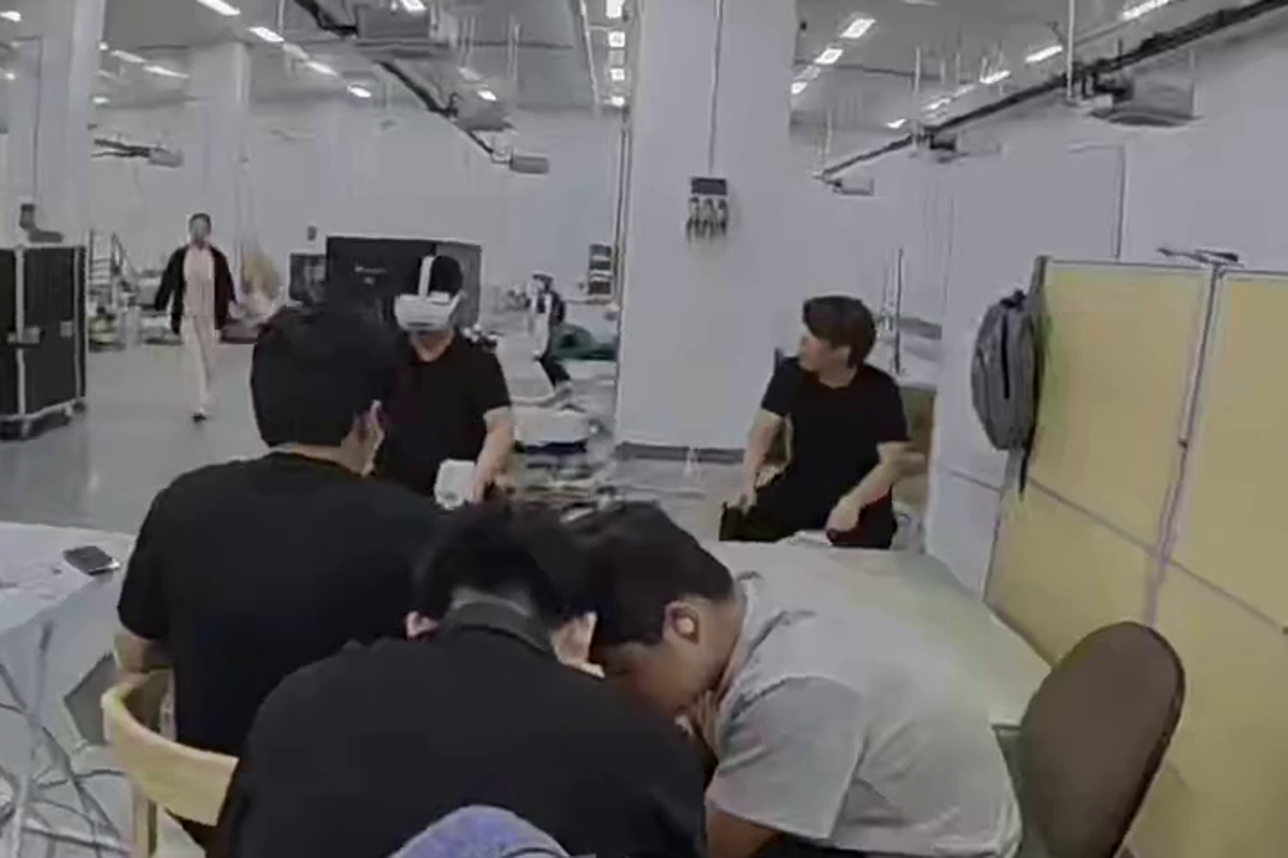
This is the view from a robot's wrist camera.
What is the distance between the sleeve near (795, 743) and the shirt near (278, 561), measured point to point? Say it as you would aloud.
Six hundred thirty-eight millimetres
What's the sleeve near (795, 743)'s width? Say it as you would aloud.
One hundred sixty-nine millimetres
